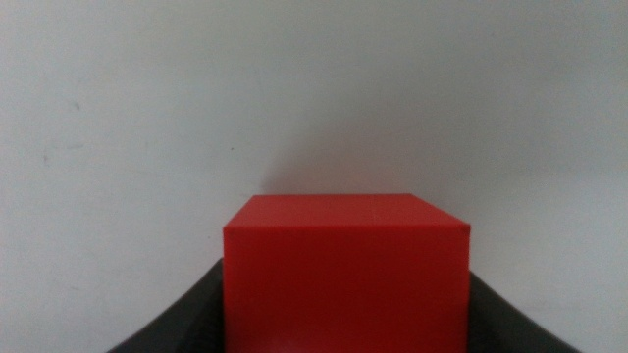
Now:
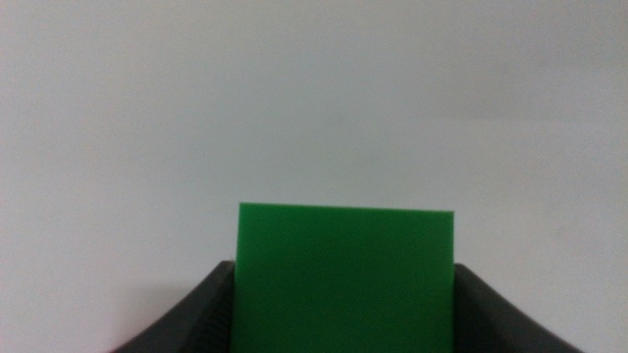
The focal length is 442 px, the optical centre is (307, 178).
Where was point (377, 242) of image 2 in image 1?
moved
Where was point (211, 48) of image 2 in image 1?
out of view
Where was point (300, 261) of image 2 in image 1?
moved
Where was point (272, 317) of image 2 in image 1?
moved
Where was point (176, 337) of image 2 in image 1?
on the gripper
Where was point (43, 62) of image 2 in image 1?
out of view
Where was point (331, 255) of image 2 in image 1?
moved
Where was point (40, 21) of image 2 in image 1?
out of view
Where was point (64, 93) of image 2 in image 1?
out of view
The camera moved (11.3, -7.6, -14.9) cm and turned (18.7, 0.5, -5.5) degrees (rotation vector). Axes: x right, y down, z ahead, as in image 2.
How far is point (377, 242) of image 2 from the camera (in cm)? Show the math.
Match in image 1: it moved, so can't triangulate
Estimated depth ≈ 10.1 cm
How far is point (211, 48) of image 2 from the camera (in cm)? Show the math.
Match in image 1: out of view, so can't triangulate
Estimated depth ≈ 34.8 cm
